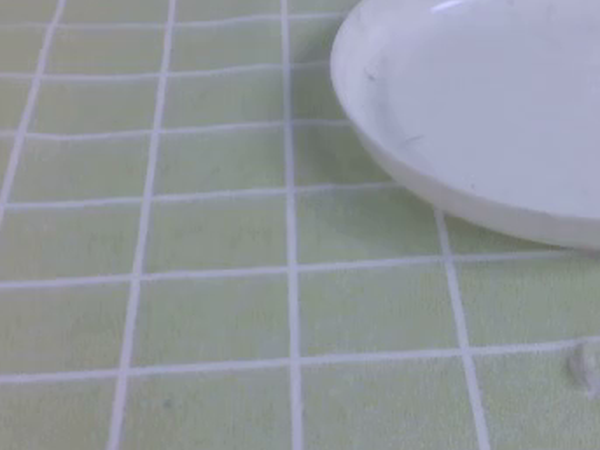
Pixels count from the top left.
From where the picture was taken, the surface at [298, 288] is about 0.321 meters away.
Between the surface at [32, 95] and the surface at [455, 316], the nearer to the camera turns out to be the surface at [455, 316].
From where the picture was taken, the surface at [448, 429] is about 0.275 meters away.
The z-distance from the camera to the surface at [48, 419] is 0.286 meters.
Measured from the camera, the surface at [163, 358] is 0.301 meters away.
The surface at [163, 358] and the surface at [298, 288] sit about 0.047 meters from each other.
